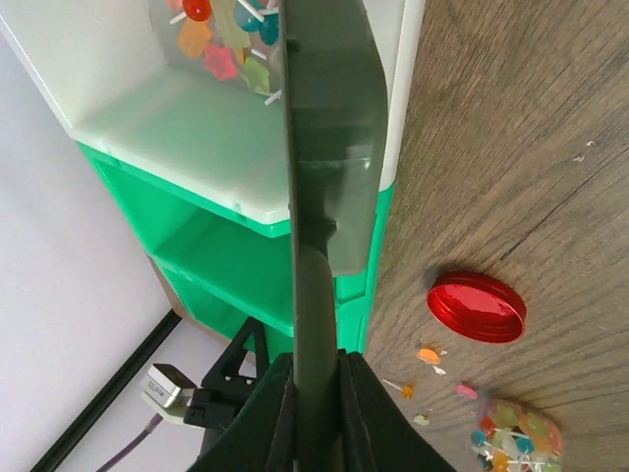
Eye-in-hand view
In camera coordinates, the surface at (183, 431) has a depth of 0.811 metres.
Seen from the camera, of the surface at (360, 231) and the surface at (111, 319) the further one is the surface at (111, 319).
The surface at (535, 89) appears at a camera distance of 0.152 metres.
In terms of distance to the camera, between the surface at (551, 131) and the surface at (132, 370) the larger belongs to the surface at (132, 370).
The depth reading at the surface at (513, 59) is 0.148 metres.
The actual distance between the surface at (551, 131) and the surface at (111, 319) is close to 0.755 metres.
